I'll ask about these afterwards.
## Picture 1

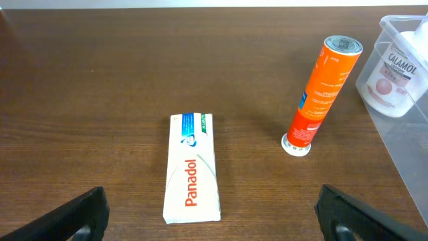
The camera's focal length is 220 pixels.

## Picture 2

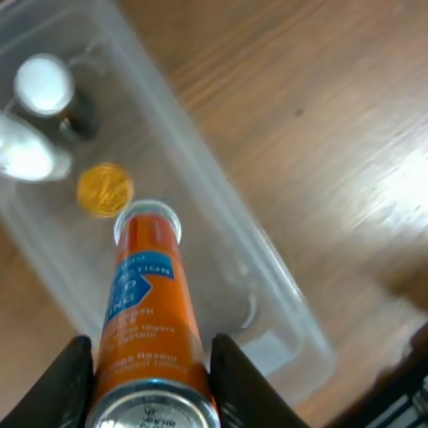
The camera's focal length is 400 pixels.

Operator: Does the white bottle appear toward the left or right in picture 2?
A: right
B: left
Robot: B
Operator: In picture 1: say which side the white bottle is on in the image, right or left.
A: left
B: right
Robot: B
